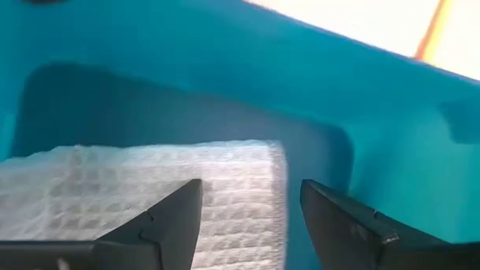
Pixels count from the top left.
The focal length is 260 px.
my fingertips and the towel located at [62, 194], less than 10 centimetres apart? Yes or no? yes
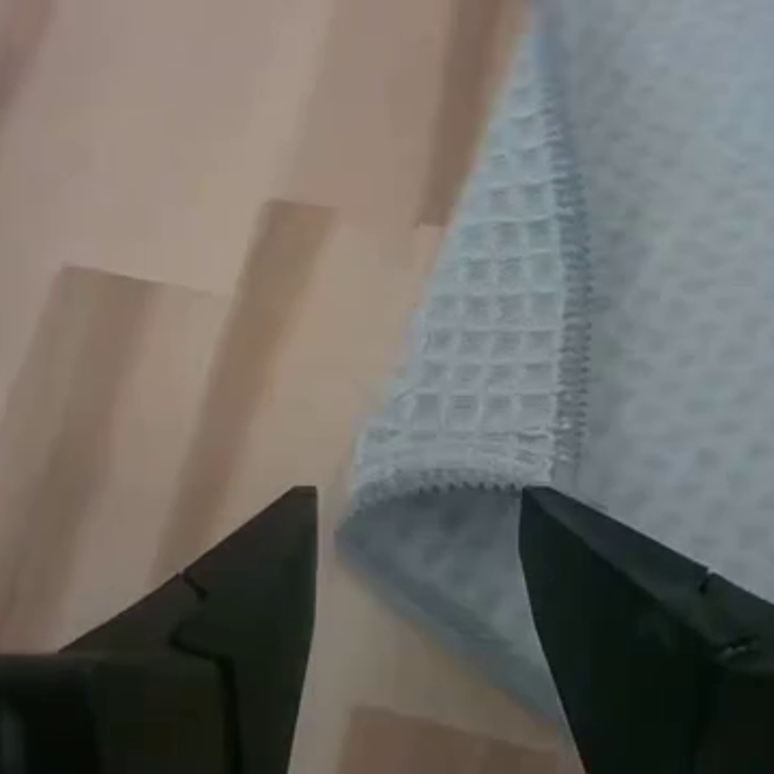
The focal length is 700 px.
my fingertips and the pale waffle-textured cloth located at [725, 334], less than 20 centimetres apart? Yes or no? yes
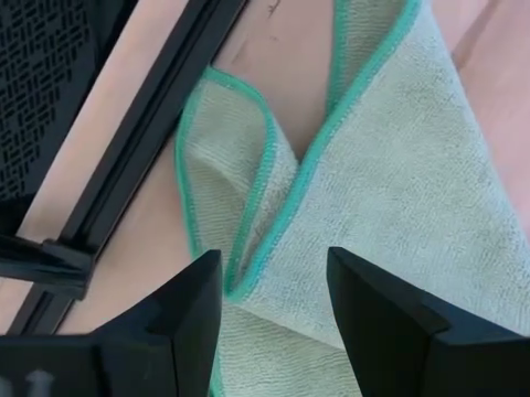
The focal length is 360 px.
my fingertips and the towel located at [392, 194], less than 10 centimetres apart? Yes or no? yes
